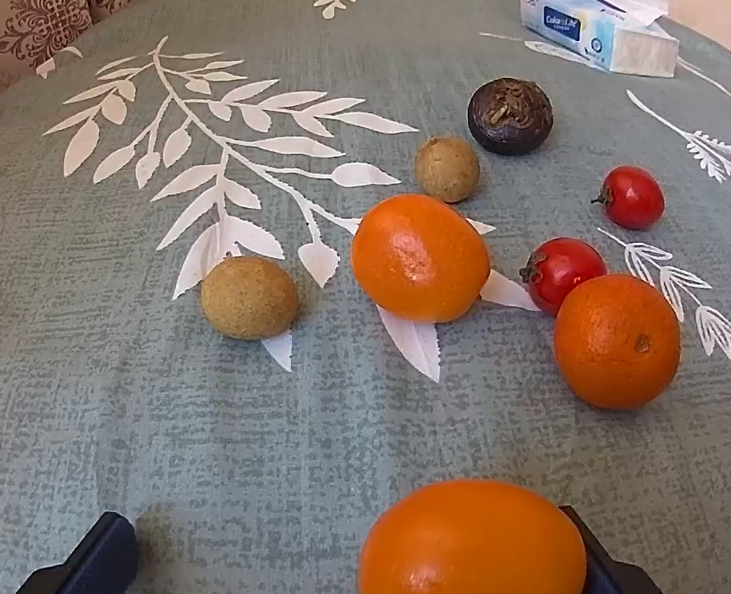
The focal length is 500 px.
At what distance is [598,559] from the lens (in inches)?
3.15

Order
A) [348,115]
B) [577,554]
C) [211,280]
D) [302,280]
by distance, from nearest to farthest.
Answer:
[577,554]
[211,280]
[302,280]
[348,115]

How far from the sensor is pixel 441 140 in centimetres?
19.4

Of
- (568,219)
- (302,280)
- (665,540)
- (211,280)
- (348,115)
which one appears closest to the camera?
(665,540)

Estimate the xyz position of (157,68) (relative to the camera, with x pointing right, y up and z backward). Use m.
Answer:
(-0.142, 0.168, -0.304)

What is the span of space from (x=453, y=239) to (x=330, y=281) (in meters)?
0.046

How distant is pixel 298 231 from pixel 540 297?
0.296 feet

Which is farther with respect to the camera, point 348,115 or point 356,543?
point 348,115

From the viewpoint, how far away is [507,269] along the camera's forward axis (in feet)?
0.570

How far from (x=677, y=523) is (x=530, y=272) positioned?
0.290 feet

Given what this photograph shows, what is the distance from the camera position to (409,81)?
28.4 centimetres

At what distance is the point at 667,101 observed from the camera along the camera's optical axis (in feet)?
1.025

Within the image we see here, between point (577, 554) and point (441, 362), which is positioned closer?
point (577, 554)

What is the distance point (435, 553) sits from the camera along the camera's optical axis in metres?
0.074

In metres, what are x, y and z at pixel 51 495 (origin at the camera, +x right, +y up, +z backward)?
(-0.084, -0.050, -0.105)

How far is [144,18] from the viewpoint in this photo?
1.366 feet

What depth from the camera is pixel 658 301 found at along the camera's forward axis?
12.2 centimetres

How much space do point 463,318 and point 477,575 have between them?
0.094m

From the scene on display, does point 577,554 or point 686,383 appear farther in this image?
point 686,383

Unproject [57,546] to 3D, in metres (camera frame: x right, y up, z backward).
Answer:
(-0.078, -0.060, -0.095)

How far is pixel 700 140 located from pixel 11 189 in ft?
1.370

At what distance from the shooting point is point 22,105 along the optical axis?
0.911 feet

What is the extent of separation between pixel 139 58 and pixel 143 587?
0.363 metres
